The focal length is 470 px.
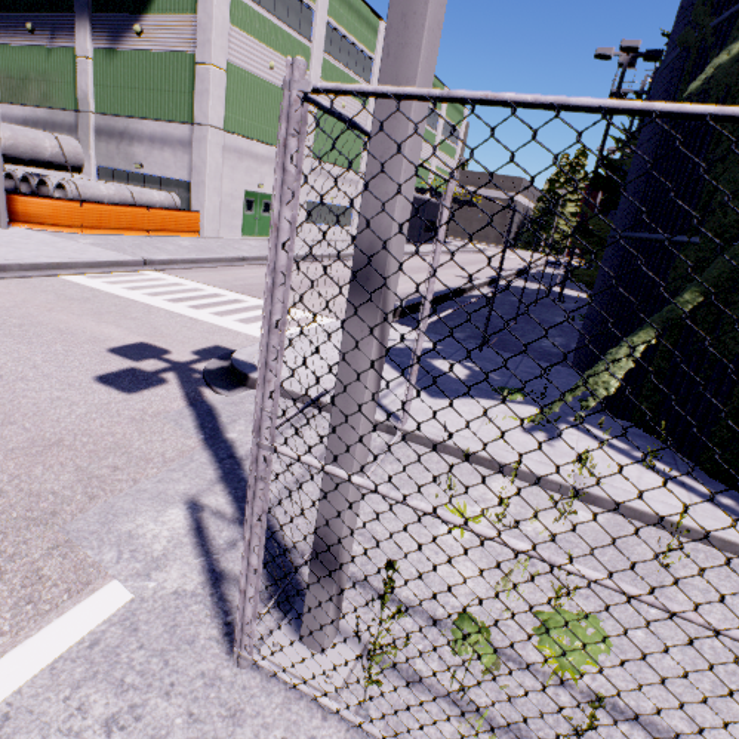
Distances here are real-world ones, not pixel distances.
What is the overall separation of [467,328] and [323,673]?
1156 cm

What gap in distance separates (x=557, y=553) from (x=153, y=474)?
3.91m

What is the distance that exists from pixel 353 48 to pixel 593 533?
1381 inches

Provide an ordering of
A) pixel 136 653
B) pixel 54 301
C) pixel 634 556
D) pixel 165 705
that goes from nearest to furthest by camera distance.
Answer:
pixel 165 705
pixel 136 653
pixel 634 556
pixel 54 301

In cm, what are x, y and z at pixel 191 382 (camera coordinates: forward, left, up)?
(694, 259, -19)

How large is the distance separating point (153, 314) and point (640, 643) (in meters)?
9.71

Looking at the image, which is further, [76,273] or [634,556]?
[76,273]

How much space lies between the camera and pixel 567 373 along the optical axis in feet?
31.4

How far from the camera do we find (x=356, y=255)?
218cm

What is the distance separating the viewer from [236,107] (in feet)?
76.5

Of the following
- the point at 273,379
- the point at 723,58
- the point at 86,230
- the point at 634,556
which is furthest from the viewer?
the point at 86,230

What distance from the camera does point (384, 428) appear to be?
606 cm

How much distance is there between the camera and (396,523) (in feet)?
14.3

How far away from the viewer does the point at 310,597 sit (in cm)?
281

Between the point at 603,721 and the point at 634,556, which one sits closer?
the point at 603,721

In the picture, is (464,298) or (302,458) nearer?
(302,458)

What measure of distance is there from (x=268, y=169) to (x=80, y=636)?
27317 millimetres

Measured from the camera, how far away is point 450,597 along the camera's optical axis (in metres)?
3.60

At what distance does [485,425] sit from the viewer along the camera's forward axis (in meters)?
6.42

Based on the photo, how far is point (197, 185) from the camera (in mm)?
22961

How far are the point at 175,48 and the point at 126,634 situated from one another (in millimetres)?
26260

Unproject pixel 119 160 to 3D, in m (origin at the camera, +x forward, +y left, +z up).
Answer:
(24.99, 13.15, 11.01)

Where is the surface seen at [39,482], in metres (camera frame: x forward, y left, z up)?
(4.32, 2.99, -1.02)
